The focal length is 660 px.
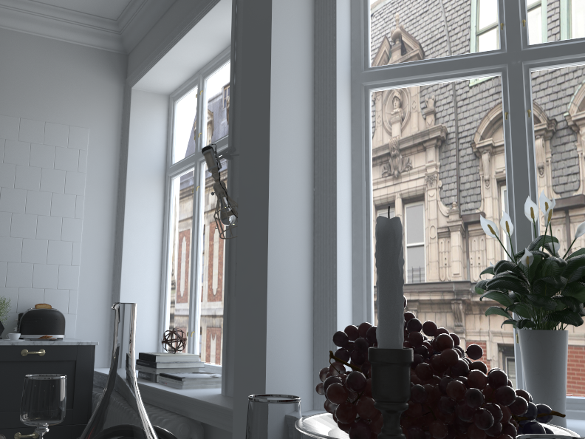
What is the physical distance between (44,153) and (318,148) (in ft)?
8.49

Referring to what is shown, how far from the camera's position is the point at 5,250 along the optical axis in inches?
170

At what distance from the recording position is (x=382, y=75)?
2.92 metres

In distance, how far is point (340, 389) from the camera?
771 millimetres

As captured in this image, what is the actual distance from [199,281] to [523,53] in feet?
8.01

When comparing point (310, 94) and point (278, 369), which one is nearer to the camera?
point (278, 369)

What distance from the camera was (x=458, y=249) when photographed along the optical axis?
2.73 meters

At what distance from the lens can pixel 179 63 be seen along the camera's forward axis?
437 cm

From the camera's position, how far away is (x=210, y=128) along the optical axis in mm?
4333

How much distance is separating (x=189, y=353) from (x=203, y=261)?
65 centimetres

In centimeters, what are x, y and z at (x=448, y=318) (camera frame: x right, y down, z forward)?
(64, 40, 270)

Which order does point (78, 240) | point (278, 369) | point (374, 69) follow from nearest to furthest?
point (278, 369), point (374, 69), point (78, 240)

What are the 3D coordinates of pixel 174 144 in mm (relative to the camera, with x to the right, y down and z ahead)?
(-885, -563, 4877)

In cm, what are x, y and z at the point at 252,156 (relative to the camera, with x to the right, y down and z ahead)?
(-15, -23, 242)

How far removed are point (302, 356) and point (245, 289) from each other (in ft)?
1.23

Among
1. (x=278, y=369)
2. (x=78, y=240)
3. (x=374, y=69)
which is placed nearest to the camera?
(x=278, y=369)

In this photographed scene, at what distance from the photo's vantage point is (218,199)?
2.64 m

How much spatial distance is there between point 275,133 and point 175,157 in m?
2.56

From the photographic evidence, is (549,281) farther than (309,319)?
No

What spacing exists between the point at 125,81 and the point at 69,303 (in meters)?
1.70

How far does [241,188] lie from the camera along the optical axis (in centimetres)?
242

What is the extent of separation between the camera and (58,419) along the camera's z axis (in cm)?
124
